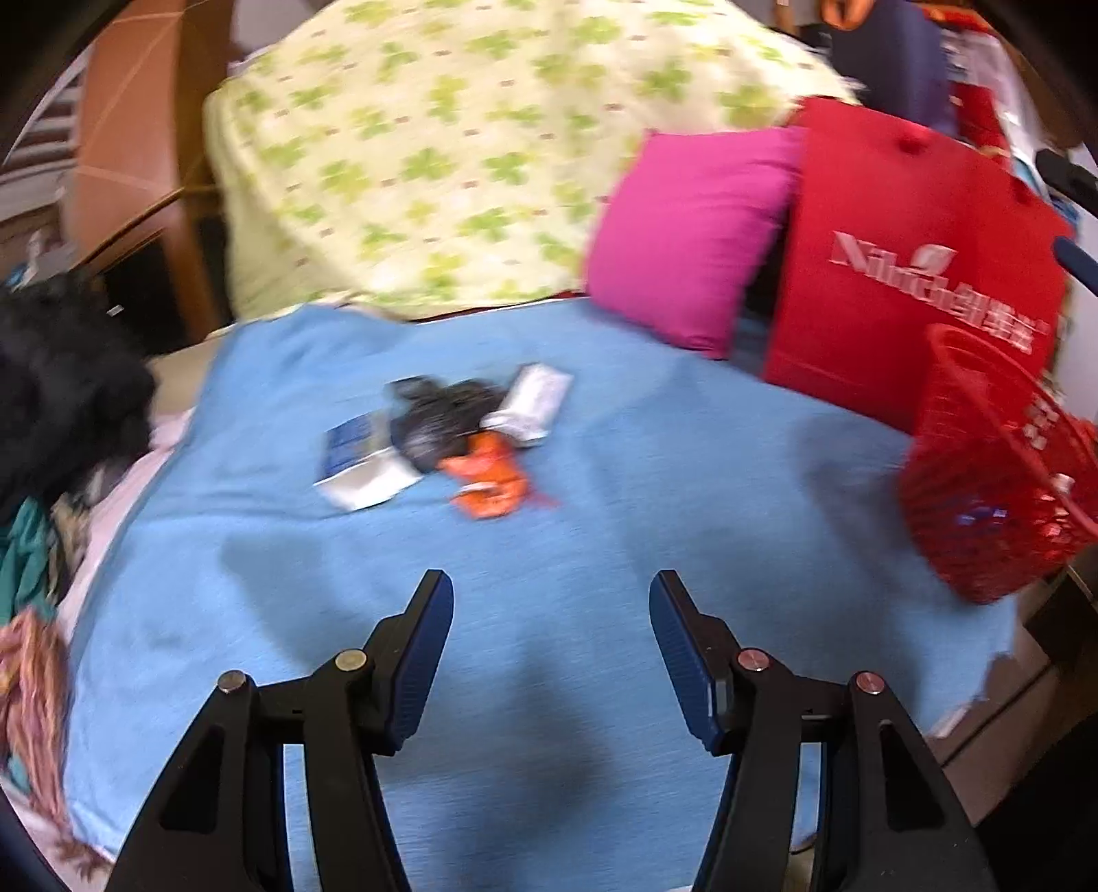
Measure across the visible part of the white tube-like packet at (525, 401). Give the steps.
Physical size ≈ 4.7 cm
Opposite edges: (507, 391), (556, 418)
Size in pixels = √((556 − 507)² + (418 − 391)²) = 56 px
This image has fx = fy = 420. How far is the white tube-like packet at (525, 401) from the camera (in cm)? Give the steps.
Distance = focal length × physical size / size in pixels = 420 × 4.7 / 56 = 35.2 cm
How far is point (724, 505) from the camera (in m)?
0.280
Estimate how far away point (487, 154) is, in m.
0.784
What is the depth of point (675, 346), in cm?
51.6
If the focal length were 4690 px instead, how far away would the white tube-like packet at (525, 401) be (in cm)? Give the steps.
Distance = focal length × physical size / size in pixels = 4690 × 4.7 / 56 = 393.6 cm
